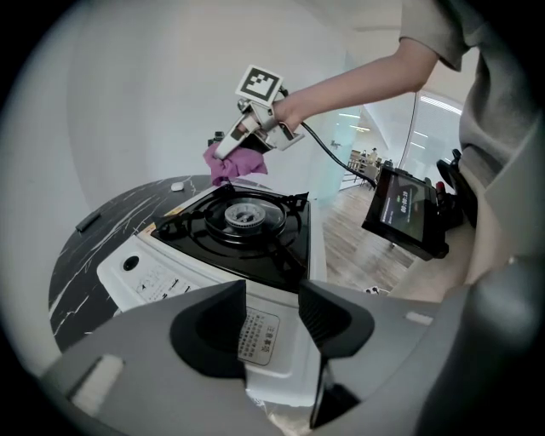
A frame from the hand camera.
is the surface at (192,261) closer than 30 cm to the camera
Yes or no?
Yes.
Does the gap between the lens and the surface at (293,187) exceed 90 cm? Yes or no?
Yes.
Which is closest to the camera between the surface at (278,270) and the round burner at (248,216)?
surface at (278,270)
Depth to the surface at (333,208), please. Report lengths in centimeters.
229
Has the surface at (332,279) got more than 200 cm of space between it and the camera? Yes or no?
No.
